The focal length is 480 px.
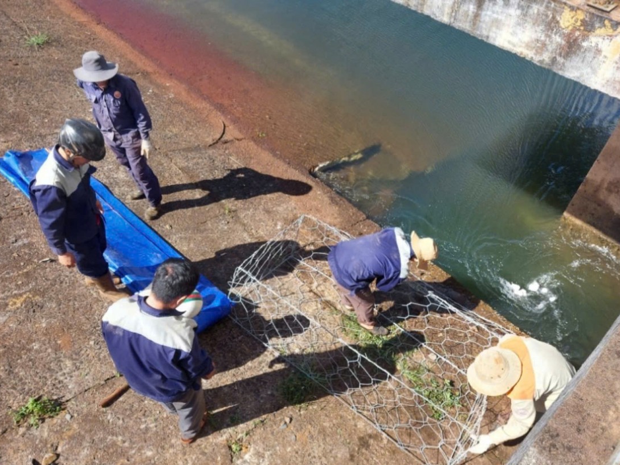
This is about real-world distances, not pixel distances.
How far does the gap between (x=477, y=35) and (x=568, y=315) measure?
3418mm

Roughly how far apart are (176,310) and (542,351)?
2.28m

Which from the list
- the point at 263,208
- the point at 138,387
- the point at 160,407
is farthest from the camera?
the point at 263,208

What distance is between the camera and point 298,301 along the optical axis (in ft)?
14.3

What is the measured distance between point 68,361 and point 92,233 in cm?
102

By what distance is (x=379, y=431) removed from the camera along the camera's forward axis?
11.5ft

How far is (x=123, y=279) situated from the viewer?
4158mm

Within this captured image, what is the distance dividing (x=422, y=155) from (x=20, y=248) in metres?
5.40

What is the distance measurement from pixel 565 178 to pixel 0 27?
936 cm

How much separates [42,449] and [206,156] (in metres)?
3.73

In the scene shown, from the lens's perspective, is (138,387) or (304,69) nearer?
(138,387)

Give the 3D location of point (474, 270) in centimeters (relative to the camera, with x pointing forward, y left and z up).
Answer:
(610, -208, -48)

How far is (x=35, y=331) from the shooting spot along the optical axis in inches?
152

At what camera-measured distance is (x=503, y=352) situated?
305 centimetres

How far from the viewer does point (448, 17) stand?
4.84m

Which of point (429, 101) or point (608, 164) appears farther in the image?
point (429, 101)

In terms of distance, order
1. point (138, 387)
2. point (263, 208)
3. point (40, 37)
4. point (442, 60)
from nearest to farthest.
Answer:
point (138, 387) → point (263, 208) → point (40, 37) → point (442, 60)

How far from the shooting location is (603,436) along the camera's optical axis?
2377 millimetres

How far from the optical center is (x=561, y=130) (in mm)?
7919

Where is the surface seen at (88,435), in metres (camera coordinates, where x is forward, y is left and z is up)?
(3.31, 1.52, -1.39)

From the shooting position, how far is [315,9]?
10360 mm

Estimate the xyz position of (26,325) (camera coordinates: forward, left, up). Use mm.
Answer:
(3894, 2283, -751)

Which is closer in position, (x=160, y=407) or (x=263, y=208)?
(x=160, y=407)
